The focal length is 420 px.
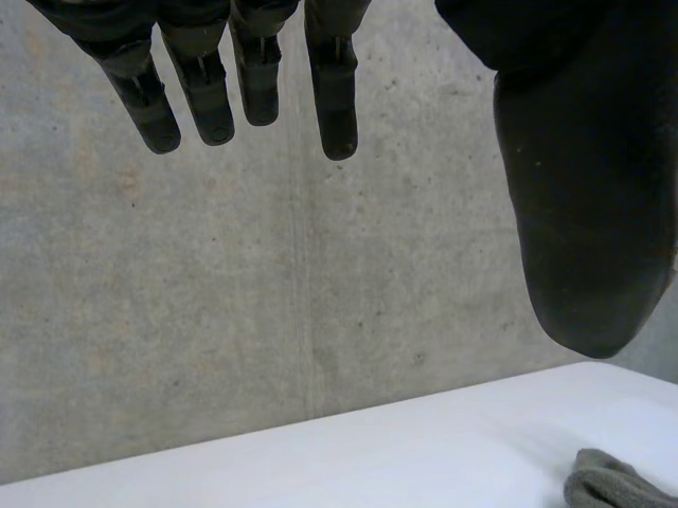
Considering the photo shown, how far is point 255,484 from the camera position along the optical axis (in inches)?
20.97

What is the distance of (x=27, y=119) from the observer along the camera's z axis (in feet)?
1.811

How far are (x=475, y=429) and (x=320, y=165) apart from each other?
0.486 m

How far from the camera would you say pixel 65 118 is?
567 millimetres

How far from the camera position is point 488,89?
0.792 metres

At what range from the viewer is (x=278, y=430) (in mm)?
677

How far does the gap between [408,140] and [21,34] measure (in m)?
0.583

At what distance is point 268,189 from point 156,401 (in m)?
0.367

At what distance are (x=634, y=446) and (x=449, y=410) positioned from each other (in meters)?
0.260

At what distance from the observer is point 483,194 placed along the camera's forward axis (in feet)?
2.627

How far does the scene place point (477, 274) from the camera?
0.806 metres

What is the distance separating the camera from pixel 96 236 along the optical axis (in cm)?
58.7

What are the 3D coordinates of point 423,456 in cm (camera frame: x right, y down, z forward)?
(11.6, 27.7, 57.4)

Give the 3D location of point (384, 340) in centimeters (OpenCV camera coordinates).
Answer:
(7.9, 14.9, 74.6)

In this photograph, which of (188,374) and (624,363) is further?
(624,363)

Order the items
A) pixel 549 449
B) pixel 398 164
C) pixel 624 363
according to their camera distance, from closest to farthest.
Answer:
pixel 549 449
pixel 398 164
pixel 624 363

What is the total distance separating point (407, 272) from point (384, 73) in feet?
1.155

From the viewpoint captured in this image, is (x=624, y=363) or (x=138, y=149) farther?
(x=624, y=363)

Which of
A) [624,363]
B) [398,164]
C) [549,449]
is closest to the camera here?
[549,449]

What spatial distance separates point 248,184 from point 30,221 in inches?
11.80

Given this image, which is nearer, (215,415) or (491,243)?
(215,415)

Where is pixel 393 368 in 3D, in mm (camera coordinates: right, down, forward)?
(97, 203, 756)

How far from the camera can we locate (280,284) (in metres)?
0.679
